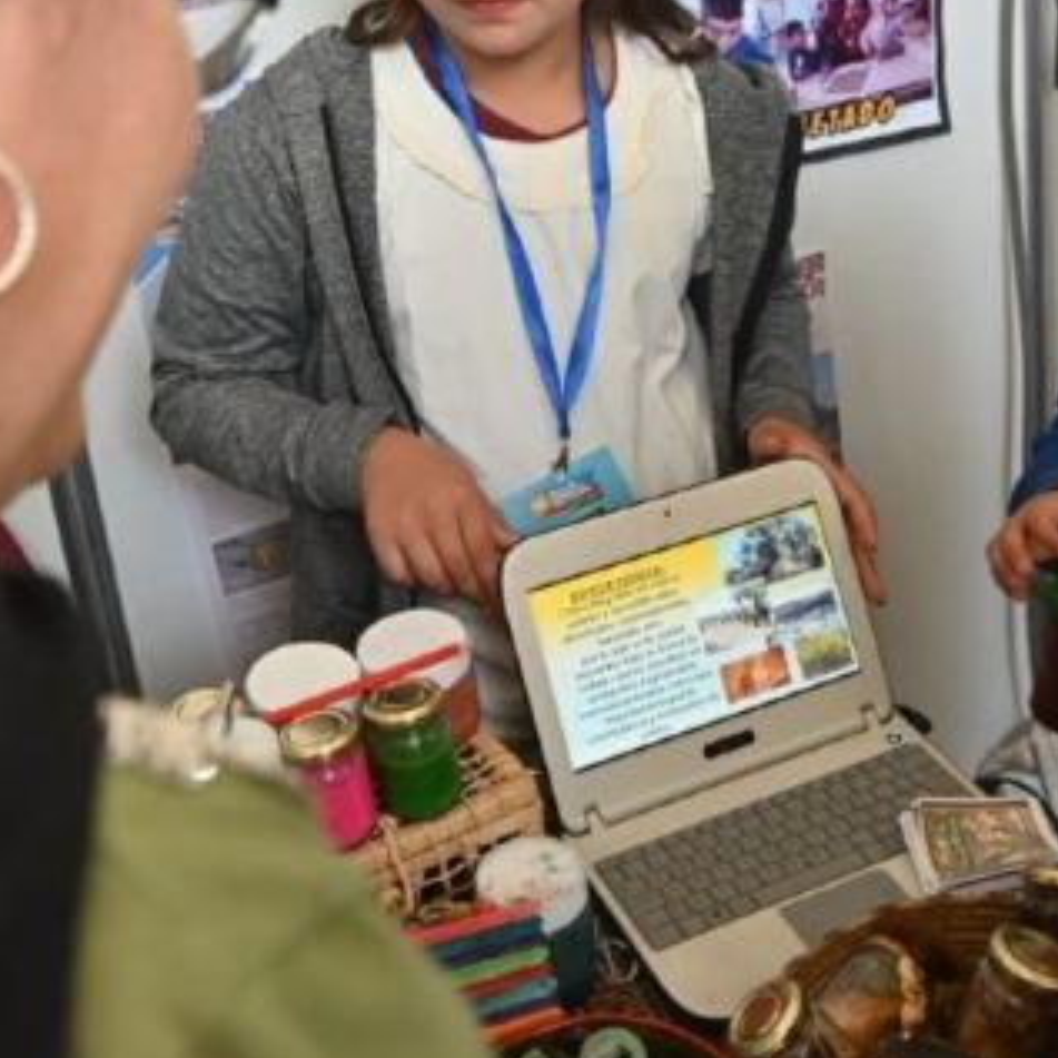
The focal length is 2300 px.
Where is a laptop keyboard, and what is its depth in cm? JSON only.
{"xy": [772, 846], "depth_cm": 143.6}
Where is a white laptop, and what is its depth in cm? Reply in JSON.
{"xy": [719, 725], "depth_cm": 149.6}
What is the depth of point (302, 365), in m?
1.72
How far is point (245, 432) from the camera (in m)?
1.64
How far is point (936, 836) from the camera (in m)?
1.40
